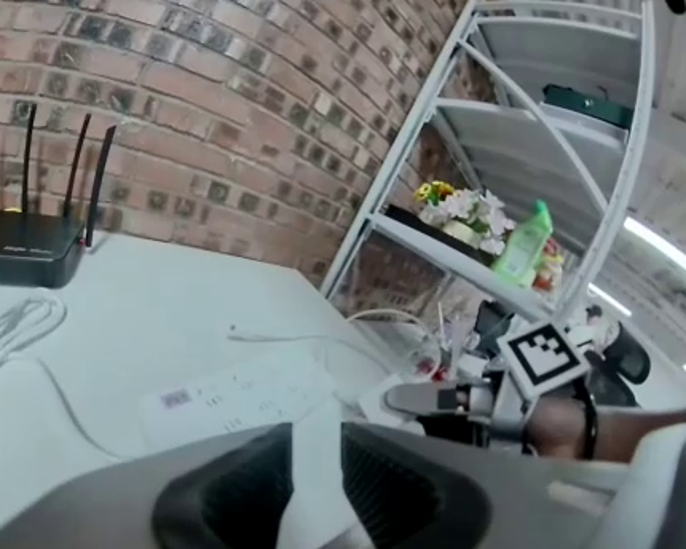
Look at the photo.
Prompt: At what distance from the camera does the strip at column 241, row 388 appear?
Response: 21 cm

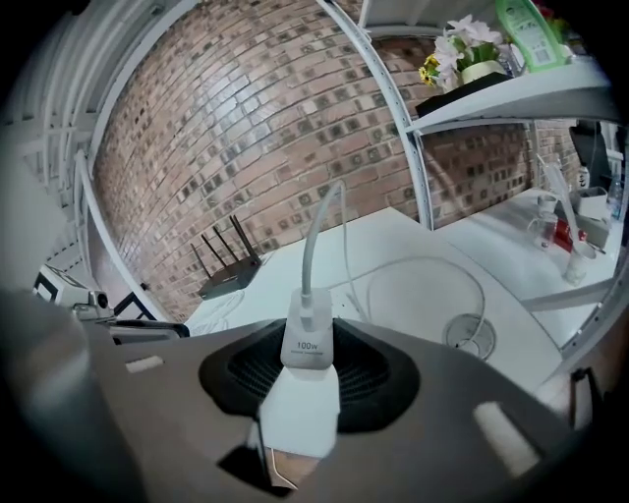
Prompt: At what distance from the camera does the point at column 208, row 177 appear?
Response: 53 cm

